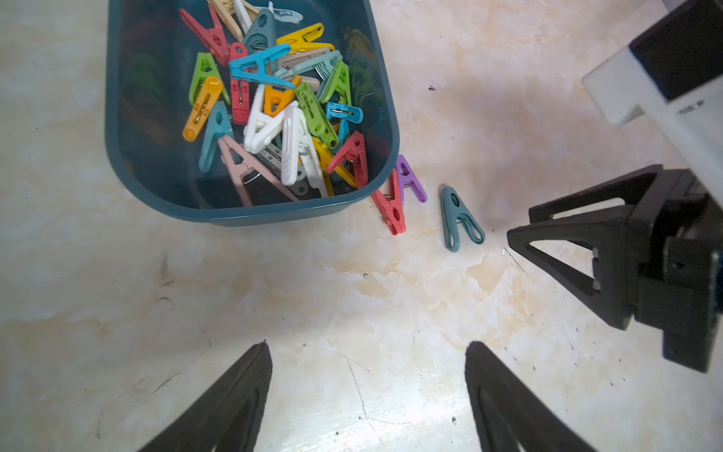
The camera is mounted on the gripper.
**Checking: how far is the spot at (141, 369) from my camera right now? (Unit: mm) Just the number.**
158

**Checking: how far is the spot at (411, 215) from my camera right now? (Unit: mm) Just the number.**
235

**Checking: how far is the spot at (93, 238) from my camera right now? (Unit: mm) Just the number.**
168

**Checking: how far is the spot at (226, 147) from my camera right now? (Unit: mm) Just the number.**
177

**Checking: how far is the spot at (561, 57) from my camera right now? (Unit: mm) Just the number.**
366

